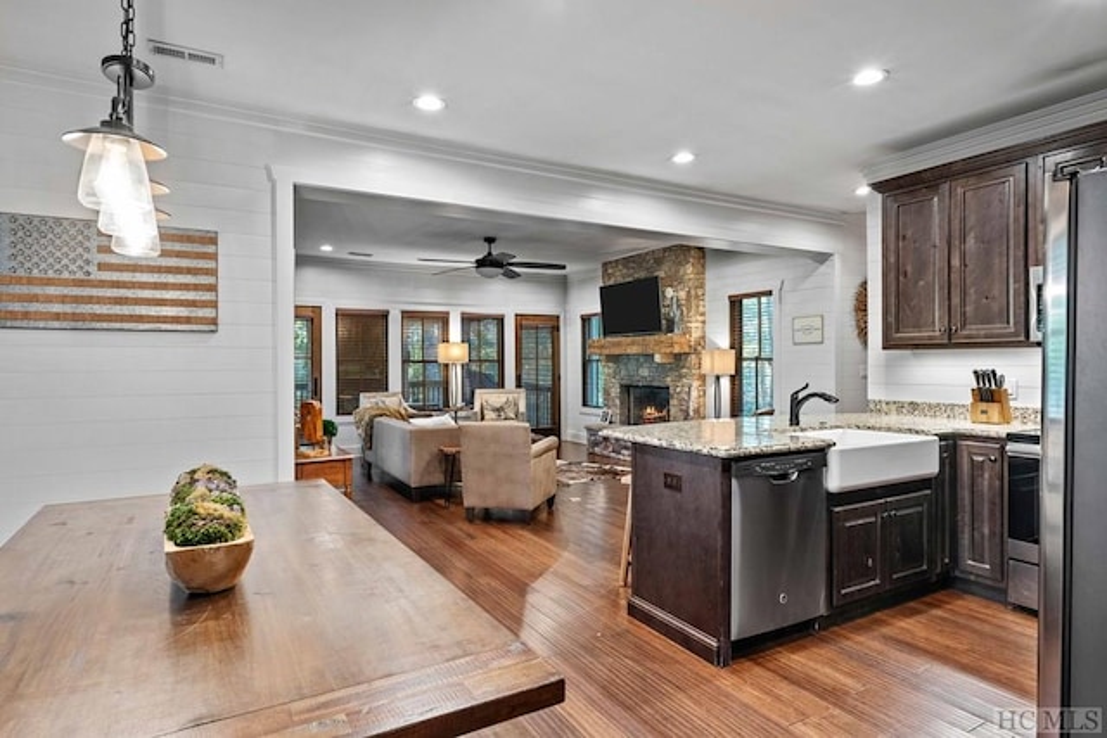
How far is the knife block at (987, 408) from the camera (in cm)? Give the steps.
Endpoints: (969, 407), (1011, 407)
Real size ≈ 25.9 cm
Size in the image = 1011 − 969 = 42 px
Focal length ≈ 640 px
Distance from the camera = focal length × real size ÷ size in the image = 640 × 25.9 ÷ 42 = 394.7 cm
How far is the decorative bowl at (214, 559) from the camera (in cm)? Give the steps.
Endpoints: (163, 551), (253, 551)
Real size ≈ 18.4 cm
Size in the image = 253 − 163 = 90 px
Distance from the camera = focal length × real size ÷ size in the image = 640 × 18.4 ÷ 90 = 130.8 cm
